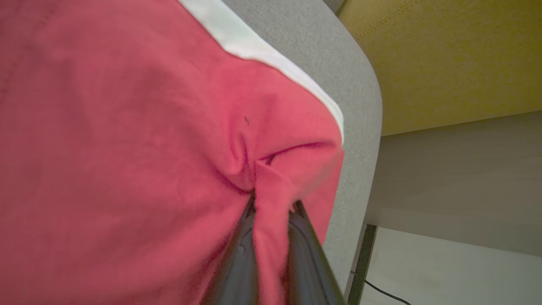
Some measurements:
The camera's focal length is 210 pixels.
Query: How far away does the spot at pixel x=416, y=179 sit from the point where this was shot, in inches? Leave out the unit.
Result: 17.8
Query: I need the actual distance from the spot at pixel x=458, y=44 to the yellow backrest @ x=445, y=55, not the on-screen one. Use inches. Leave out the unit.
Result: 0.8
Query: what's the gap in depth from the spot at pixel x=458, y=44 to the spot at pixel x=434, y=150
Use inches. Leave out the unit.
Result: 6.9
